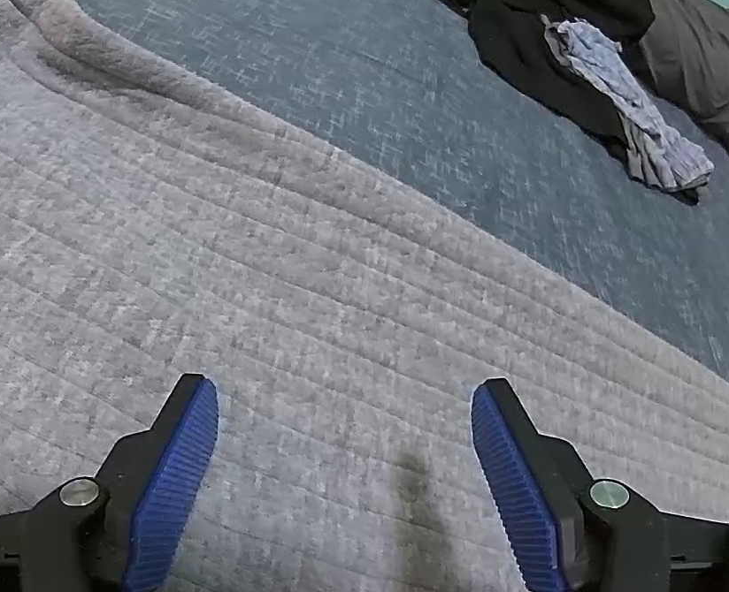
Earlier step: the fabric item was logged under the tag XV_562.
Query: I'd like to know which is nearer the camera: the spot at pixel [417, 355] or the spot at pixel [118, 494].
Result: the spot at pixel [118, 494]
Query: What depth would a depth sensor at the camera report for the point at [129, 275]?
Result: 0.164 m
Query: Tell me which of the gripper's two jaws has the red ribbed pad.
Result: Neither; both pads are blue.
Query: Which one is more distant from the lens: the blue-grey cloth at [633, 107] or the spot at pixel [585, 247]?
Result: the blue-grey cloth at [633, 107]
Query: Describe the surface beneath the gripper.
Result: It is a light grey, quilted-looking fabric with stitched lines, lying over a blue-grey fabric.
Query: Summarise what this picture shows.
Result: An open gripper with two blue ribbed pads is over a light grey quilted fabric, with blue-grey fabric beyond it and a pile of dark and pale blue-grey cloth at the upper right.
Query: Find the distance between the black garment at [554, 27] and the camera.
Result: 0.552 m
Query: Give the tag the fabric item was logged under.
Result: The fabric item was logged under the tag XV_562.
